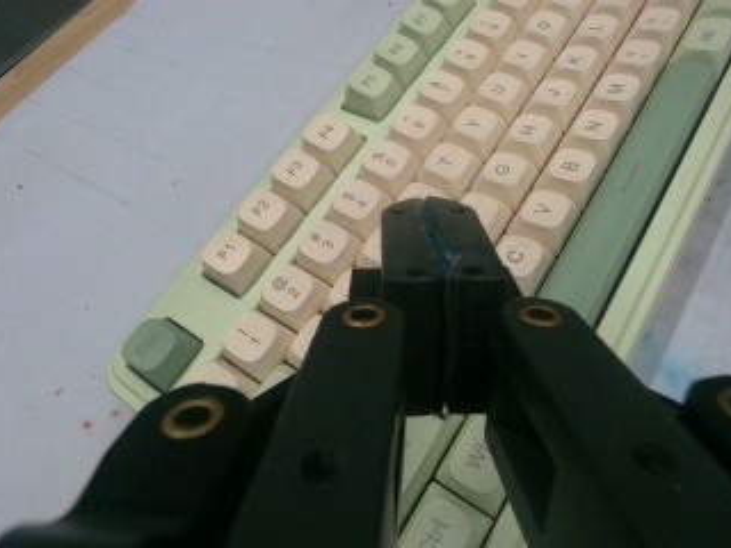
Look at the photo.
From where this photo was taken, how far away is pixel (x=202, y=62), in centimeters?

30.4

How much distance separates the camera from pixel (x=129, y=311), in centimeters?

22.0

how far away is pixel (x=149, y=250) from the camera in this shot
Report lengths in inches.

9.3

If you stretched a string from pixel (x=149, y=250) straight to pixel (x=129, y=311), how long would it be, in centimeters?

3.2

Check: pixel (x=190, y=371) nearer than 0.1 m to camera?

no

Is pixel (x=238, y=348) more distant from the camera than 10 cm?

yes

